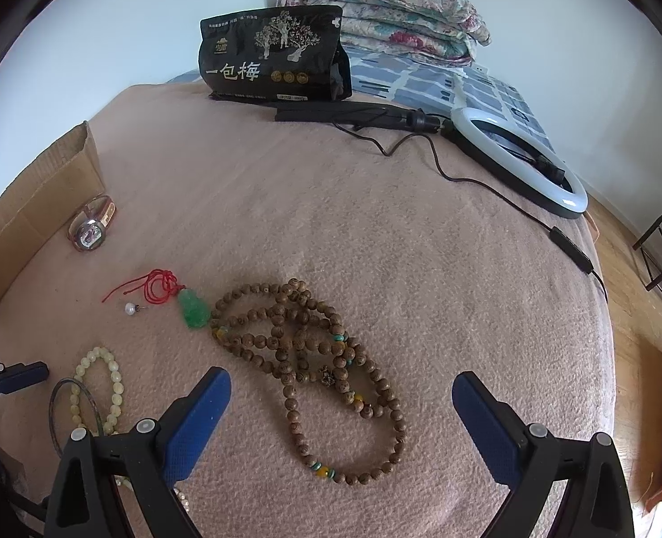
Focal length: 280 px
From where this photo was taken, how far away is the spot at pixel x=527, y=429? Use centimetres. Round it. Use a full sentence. The camera is separated from the spot at pixel x=527, y=429 by 6 centimetres.
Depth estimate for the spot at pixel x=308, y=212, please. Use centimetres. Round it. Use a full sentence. The camera is separated from the spot at pixel x=308, y=212 by 21 centimetres.
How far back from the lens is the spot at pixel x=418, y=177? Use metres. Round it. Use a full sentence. Measured from the camera, the spot at pixel x=418, y=177 is 0.25 metres away.
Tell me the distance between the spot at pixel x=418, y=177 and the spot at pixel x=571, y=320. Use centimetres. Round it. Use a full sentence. Measured point to point, the spot at pixel x=418, y=177 and the spot at pixel x=571, y=320 are 20 centimetres apart.
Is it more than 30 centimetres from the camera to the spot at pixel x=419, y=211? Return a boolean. False
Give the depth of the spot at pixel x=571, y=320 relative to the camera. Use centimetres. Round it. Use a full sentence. From the lens, the spot at pixel x=571, y=320 is about 17 centimetres away.
